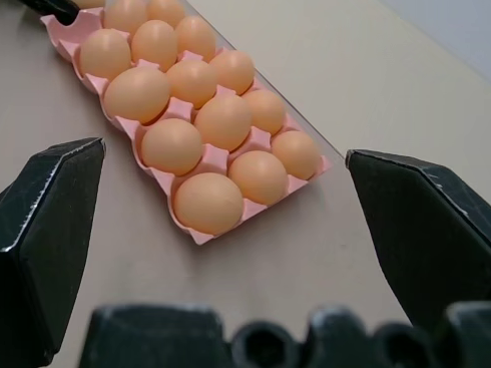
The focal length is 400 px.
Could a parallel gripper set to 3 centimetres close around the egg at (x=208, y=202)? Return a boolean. false
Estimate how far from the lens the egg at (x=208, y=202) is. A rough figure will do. ~24 centimetres
